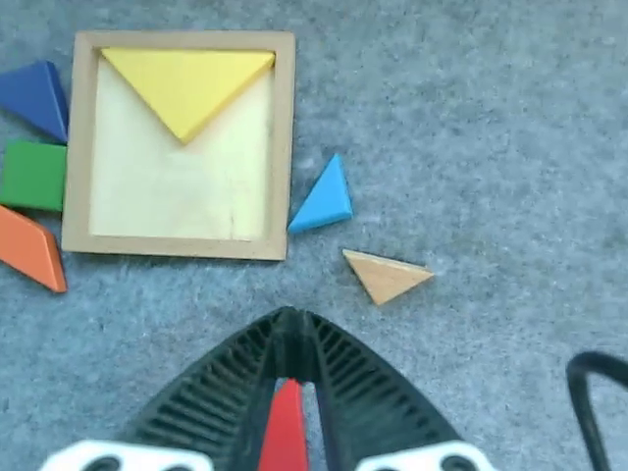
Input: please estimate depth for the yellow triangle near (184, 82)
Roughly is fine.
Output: about 0.23 m
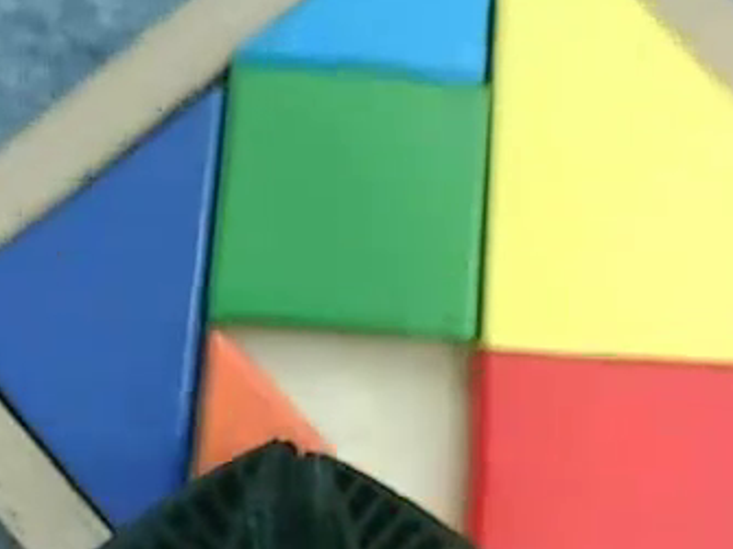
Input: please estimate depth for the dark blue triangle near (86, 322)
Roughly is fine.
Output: about 0.13 m
